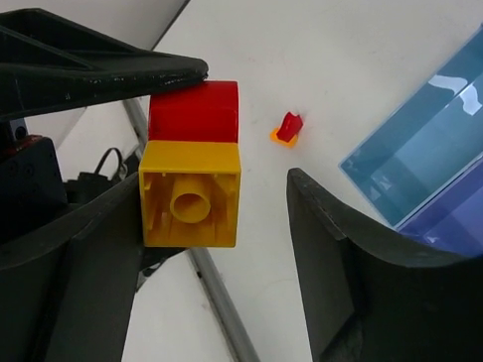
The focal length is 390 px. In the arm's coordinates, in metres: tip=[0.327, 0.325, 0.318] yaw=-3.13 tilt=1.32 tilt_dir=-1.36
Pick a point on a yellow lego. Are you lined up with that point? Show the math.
Yellow lego: pixel (189, 179)
Going straight down, the gripper lands at: (218, 177)
Error right in the picture: about 0.009 m, after correcting for the viewing angle (in raw pixels, the point is left of the landing spot)
Error up in the picture: about -0.006 m
Picture right, in the arm's axes = (cos(yaw), sin(yaw)) = (cos(-3.13), sin(-3.13)) = (-1.000, -0.012)
Picture up, in the arm's axes = (-sin(yaw), cos(yaw)) = (0.012, -1.000)
Move = error right * picture right + error up * picture up = 0.009 * (-1.000, -0.012) + (-0.006) * (0.012, -1.000) = (-0.009, 0.006) m
New position = tip + move = (0.327, 0.325) + (-0.009, 0.006) = (0.318, 0.331) m
Distance to move = sqrt((-0.009)^2 + 0.006^2) = 0.011 m
Lined up (within 0.02 m)? 0.011 < 0.02, so yes
